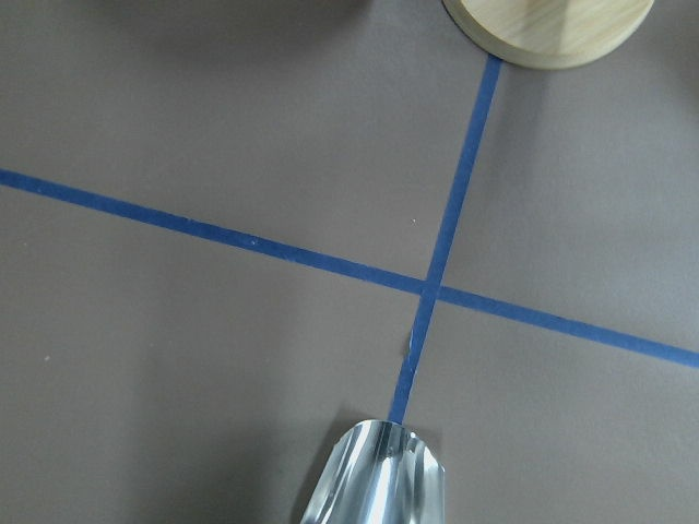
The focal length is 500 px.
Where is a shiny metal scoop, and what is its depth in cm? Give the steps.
Location: (382, 477)
Endpoints: (323, 472), (443, 472)
Span in pixels = 443 - 323 = 120 px
Real span: about 7.6 cm
Distance from the camera = focal length * real span / span in pixels = 500 * 7.6 / 120 = 31.7 cm
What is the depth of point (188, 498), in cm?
32.3
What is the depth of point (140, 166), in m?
0.32
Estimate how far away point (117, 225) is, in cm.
32.2
